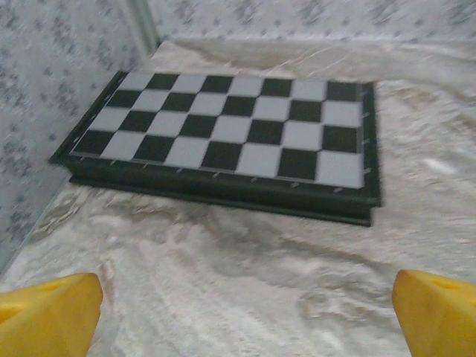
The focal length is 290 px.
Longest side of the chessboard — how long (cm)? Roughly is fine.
35 cm
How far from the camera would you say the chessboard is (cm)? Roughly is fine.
31 cm
